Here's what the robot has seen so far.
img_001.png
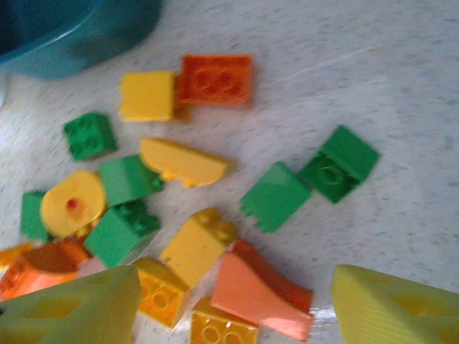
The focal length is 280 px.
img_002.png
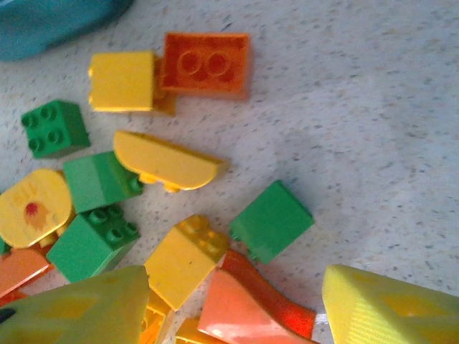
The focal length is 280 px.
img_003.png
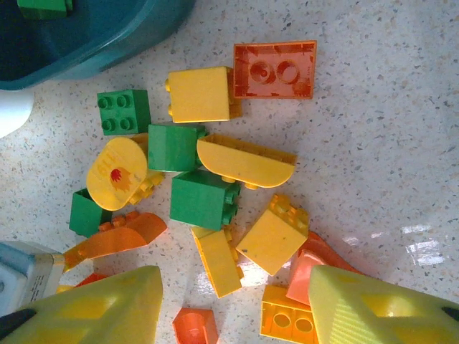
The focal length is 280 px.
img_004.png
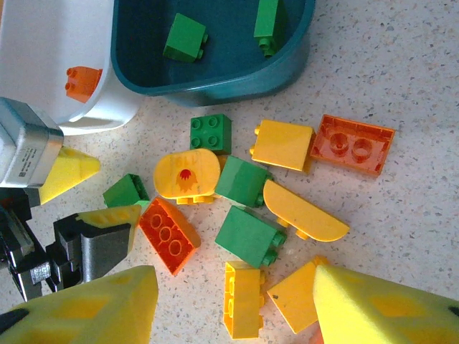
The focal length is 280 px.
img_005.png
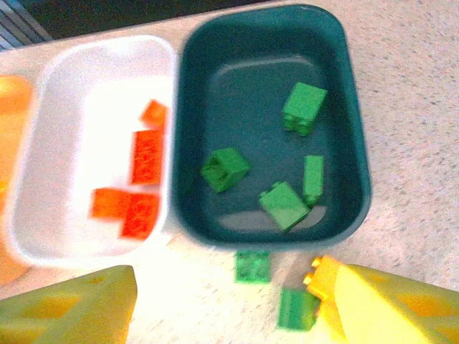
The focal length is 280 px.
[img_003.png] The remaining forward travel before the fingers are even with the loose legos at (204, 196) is 94 millimetres.
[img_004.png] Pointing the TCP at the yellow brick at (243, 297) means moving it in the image down.
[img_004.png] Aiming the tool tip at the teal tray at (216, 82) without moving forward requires 12 millimetres left and 45 millimetres up.
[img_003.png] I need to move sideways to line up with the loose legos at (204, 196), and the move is 19 millimetres left.
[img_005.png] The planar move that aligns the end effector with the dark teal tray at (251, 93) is 22 millimetres right and 12 millimetres up.
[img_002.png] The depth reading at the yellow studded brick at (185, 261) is 153 millimetres.
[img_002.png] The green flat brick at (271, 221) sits 68 millimetres from the gripper's fingertips.
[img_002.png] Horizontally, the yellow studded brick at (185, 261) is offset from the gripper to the left.
